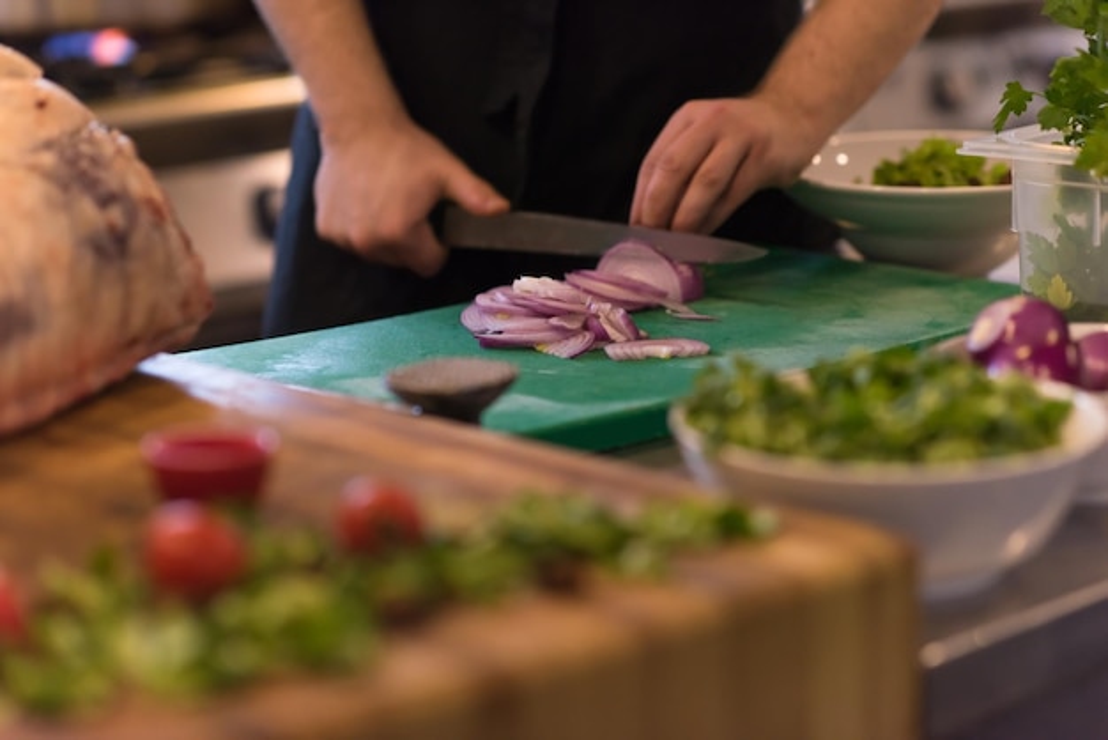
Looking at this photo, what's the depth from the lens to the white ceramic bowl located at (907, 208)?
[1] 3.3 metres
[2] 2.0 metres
2

